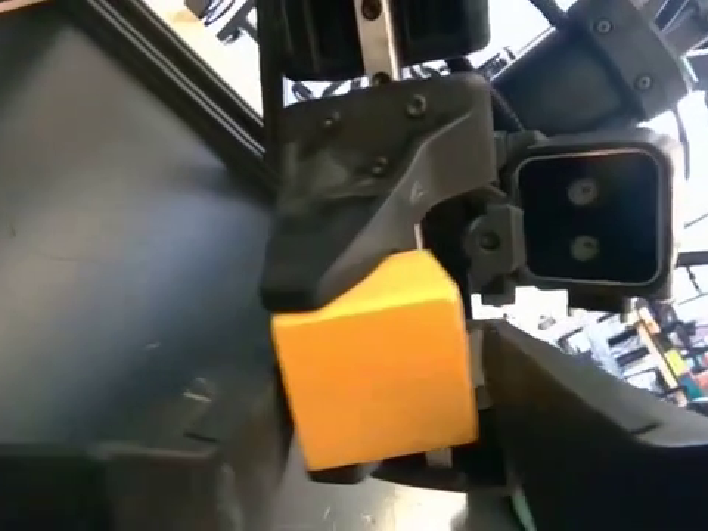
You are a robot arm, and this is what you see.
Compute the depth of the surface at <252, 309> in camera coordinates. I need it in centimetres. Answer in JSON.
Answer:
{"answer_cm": 35.2}
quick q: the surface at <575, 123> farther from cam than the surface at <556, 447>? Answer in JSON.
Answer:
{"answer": true}
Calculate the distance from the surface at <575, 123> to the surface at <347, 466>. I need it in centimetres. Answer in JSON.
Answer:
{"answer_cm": 16.2}
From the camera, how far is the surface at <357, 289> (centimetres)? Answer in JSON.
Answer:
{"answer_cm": 8.4}
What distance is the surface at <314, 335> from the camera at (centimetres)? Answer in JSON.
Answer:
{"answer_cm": 7.7}
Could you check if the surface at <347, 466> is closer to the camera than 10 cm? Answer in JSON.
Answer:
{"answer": true}
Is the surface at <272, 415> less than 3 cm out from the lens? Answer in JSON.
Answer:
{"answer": false}
